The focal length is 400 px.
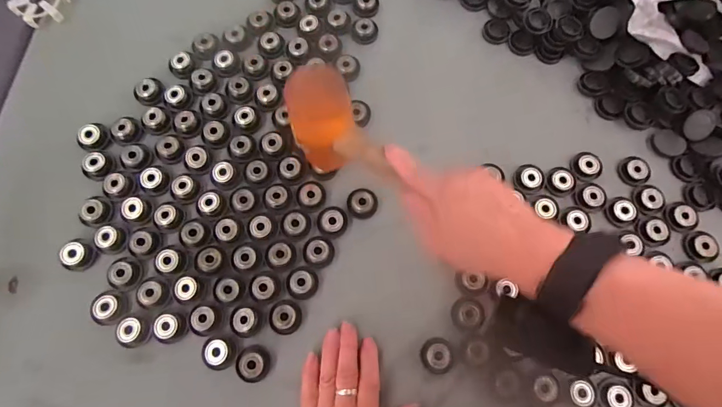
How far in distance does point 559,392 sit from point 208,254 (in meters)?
0.357

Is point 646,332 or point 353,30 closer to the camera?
point 646,332

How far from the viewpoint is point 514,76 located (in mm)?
468

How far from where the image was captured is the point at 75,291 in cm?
40.8

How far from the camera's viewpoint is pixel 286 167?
418 mm

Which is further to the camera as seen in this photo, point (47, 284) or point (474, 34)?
point (474, 34)

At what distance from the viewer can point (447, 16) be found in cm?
48.9

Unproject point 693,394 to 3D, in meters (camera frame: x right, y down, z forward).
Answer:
(0.180, 0.104, 0.216)

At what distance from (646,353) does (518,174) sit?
9.09 inches

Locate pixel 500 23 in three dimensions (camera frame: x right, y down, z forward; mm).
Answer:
(168, -216, 477)

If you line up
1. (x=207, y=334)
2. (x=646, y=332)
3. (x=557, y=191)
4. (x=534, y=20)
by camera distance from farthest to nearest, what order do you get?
1. (x=534, y=20)
2. (x=557, y=191)
3. (x=207, y=334)
4. (x=646, y=332)

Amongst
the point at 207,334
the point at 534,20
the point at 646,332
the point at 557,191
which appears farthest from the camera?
the point at 534,20

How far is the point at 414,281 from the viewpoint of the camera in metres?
0.399

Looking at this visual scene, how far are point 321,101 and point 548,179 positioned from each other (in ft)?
0.848

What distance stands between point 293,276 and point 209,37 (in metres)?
0.296

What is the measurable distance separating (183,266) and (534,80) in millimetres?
437

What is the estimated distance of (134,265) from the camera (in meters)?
0.394

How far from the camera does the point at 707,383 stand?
0.211 meters

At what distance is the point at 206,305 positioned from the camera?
1.259 ft

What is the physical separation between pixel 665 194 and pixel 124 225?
1.868ft

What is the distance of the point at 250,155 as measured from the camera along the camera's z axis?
42.5 centimetres

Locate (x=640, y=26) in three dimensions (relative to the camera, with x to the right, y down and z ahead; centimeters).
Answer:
(30.6, -19.4, 43.5)

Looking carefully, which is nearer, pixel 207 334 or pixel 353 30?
pixel 207 334
